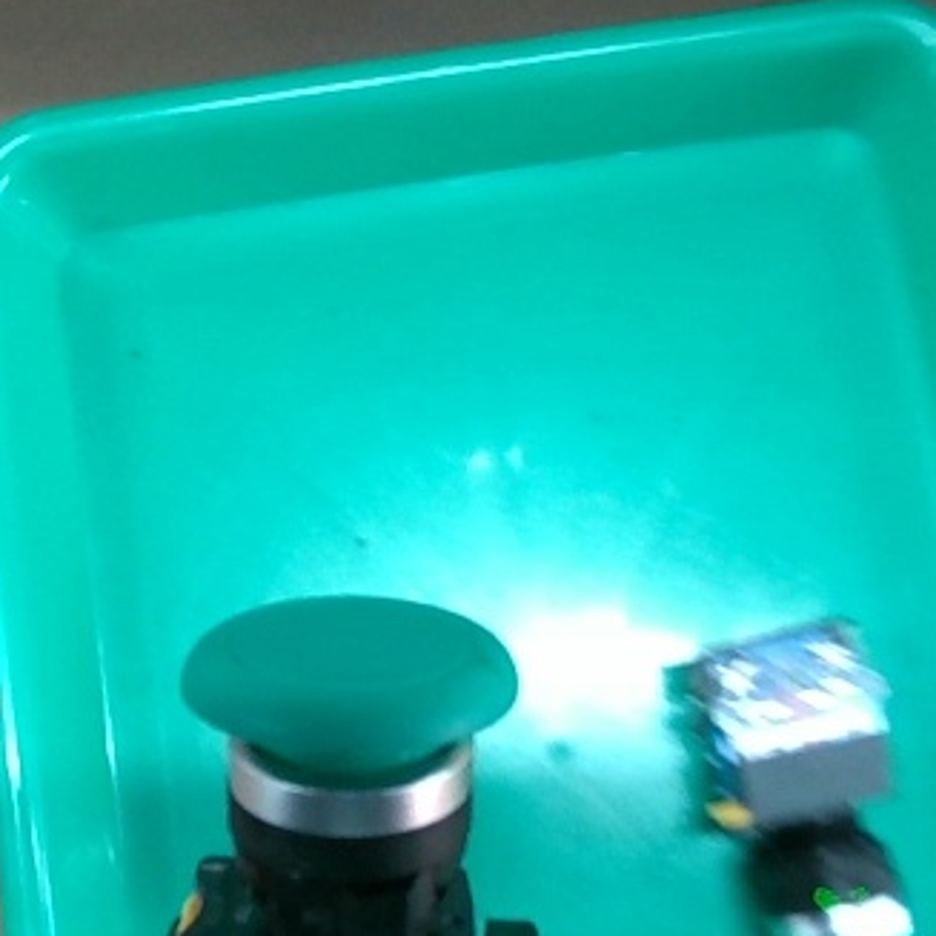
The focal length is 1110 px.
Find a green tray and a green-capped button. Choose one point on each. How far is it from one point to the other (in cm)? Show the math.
Green tray: pixel (628, 344), depth ~ 28.0 cm
Green-capped button: pixel (353, 688), depth ~ 12.1 cm
Gap in the image plane ~ 9.2 cm
Depth gap = 28.0 - 12.1 = 15.9 cm
Total distance = sqrt(gap in the image plane**2 + depth gap**2) = sqrt(9.2**2 + 15.9**2) = 18.4 cm
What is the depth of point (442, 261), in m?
0.283
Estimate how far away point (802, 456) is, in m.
0.275
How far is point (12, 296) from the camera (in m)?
0.268
